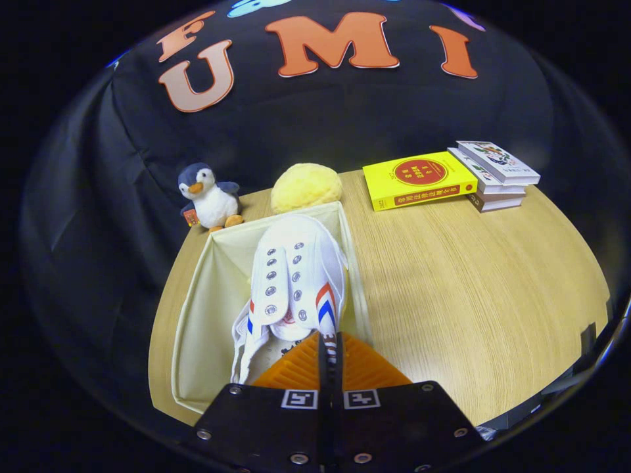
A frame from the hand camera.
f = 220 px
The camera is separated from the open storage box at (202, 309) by 22.3 cm.
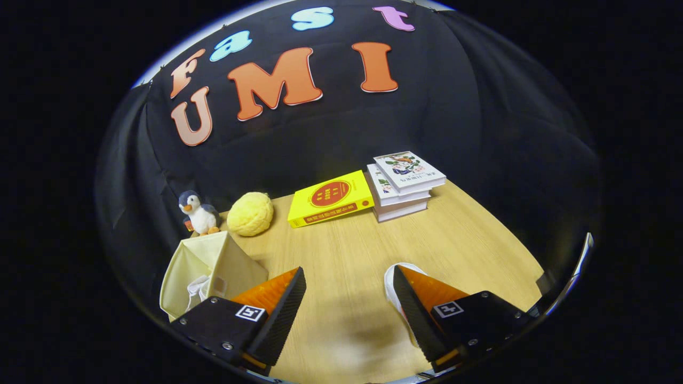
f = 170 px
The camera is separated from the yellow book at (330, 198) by 50.5 cm.
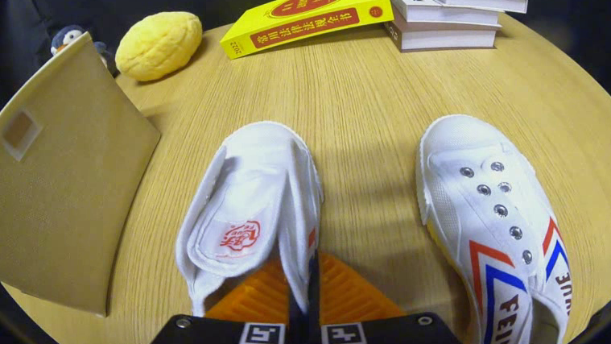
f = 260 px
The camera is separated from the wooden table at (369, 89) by 26.4 cm.
